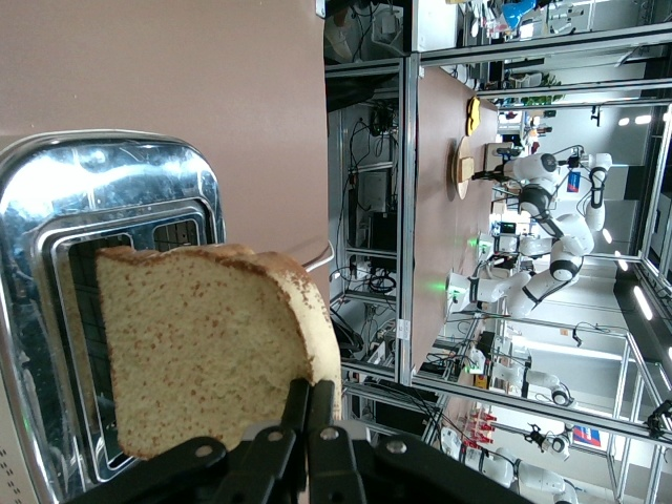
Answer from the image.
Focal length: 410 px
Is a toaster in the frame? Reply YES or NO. YES
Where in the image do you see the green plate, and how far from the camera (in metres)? no green plate in view
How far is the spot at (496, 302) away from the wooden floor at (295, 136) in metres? not in frame
